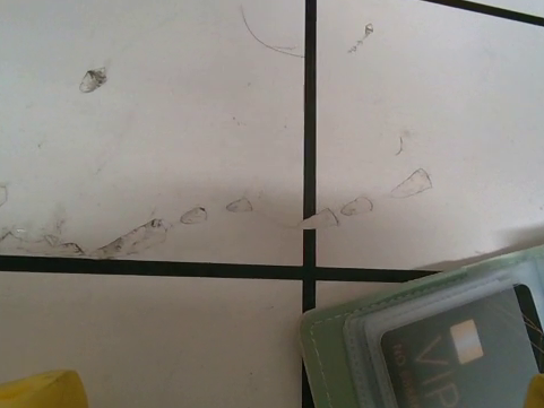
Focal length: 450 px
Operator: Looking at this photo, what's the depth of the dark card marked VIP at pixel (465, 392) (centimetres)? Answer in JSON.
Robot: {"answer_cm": 12.0}
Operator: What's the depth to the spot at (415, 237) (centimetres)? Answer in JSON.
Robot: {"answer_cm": 13.8}
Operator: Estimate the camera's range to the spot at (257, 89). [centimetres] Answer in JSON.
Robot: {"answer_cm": 13.8}
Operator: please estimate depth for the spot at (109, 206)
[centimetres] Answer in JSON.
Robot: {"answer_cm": 12.1}
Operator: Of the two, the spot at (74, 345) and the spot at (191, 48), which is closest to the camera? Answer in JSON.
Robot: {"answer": "spot at (74, 345)"}
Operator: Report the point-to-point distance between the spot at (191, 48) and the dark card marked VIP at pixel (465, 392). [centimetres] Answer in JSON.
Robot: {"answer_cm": 12.8}
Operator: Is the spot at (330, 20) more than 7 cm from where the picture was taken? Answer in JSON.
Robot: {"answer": true}
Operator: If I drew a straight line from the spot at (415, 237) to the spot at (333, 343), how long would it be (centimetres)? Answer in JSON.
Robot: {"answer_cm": 4.2}
